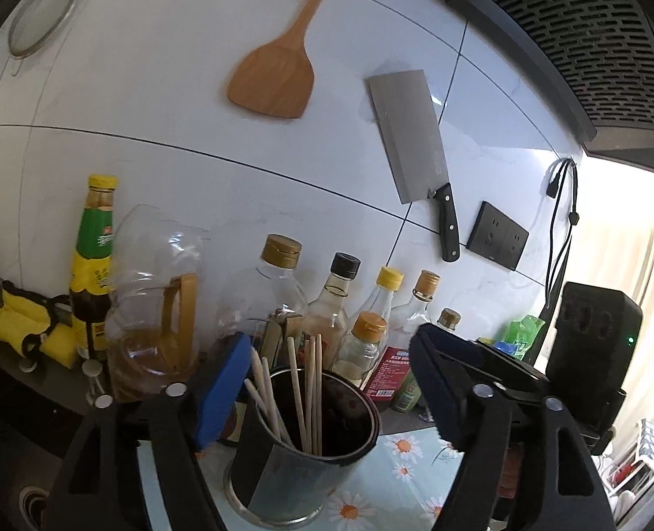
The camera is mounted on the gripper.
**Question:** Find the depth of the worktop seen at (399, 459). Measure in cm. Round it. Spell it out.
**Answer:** Thirty-two centimetres.

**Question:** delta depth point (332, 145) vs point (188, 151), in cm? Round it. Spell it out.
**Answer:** Four centimetres.

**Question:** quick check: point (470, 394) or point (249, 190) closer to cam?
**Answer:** Point (470, 394).

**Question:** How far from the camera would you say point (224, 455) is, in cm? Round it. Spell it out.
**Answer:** Twenty-five centimetres.

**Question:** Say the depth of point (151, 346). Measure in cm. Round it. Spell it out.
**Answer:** Twenty-one centimetres.

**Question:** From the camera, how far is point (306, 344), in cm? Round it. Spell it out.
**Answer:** Twenty-four centimetres.

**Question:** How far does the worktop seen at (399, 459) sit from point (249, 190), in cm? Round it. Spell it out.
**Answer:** Forty-three centimetres.

